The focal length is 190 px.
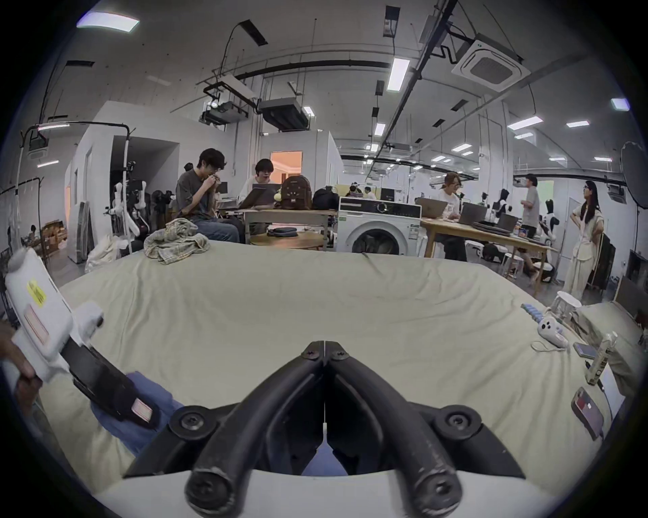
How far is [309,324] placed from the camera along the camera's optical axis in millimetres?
385

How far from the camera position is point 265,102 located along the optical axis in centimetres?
388.3

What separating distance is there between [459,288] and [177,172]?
5457 mm

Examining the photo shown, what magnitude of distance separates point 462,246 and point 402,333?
6.271ft

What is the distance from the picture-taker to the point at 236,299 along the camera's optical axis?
1.489 ft

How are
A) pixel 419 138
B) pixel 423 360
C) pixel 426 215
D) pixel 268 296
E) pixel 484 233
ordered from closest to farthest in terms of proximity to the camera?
1. pixel 423 360
2. pixel 268 296
3. pixel 484 233
4. pixel 426 215
5. pixel 419 138

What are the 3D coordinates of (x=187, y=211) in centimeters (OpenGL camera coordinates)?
(-112.6, 38.8, -128.9)

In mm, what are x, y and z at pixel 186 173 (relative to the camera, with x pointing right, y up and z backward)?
(-1164, 722, -1247)

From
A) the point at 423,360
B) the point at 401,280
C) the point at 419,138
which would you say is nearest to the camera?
the point at 423,360

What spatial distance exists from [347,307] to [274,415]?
41.9 centimetres

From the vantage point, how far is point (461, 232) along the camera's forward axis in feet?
3.764

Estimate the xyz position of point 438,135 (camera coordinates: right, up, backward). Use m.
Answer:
(4.539, 4.919, -5.673)

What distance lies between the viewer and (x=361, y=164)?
699.3 centimetres

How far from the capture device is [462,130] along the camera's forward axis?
4611mm

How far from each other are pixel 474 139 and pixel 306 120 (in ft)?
18.953

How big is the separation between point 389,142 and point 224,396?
28.453 feet

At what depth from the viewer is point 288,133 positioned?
17.481 ft

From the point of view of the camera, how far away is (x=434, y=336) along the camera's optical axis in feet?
1.128

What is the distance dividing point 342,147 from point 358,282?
7.700 meters

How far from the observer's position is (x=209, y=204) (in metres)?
1.439

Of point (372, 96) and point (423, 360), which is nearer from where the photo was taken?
point (423, 360)

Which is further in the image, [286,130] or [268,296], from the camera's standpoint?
[286,130]
